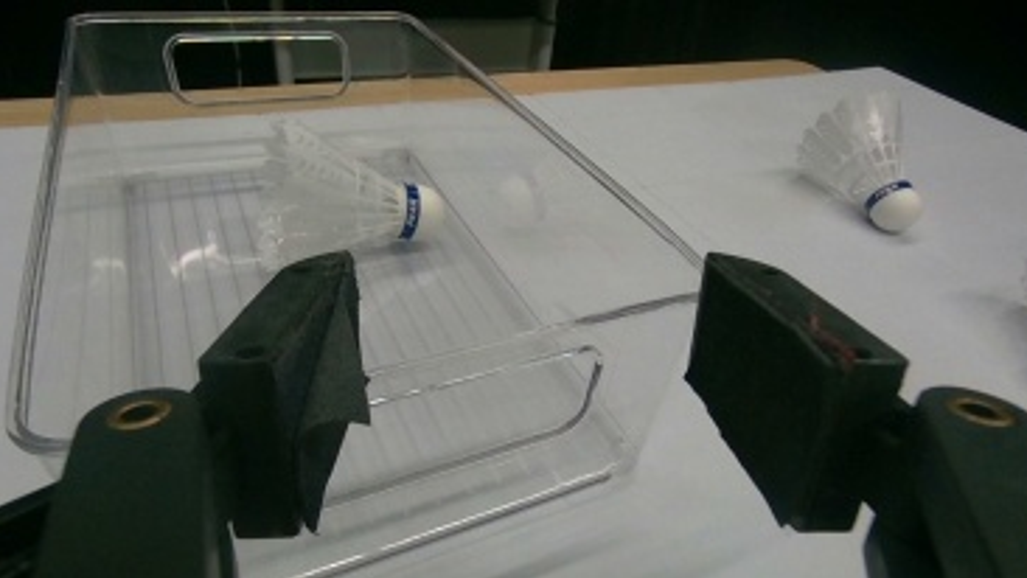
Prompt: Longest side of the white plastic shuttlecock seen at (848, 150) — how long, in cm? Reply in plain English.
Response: About 7.1 centimetres.

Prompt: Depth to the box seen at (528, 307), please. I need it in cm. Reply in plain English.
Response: I'd estimate 26.8 centimetres.

